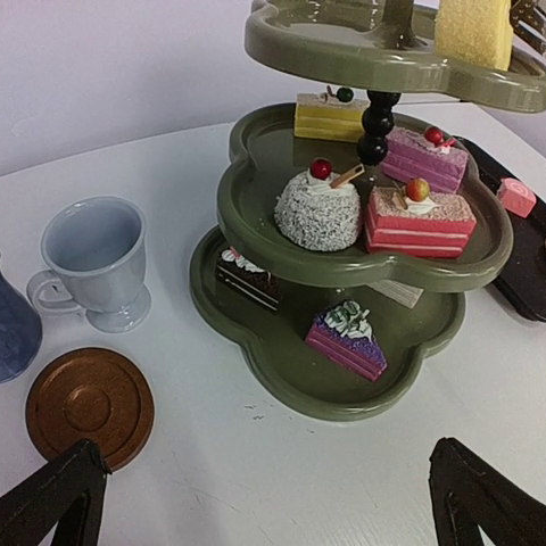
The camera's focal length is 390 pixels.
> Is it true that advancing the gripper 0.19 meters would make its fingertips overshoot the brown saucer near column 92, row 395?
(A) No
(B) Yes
(B) Yes
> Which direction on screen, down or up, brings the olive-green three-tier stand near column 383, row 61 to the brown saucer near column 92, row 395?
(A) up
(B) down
(B) down
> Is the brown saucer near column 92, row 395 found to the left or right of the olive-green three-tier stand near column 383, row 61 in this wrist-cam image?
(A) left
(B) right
(A) left
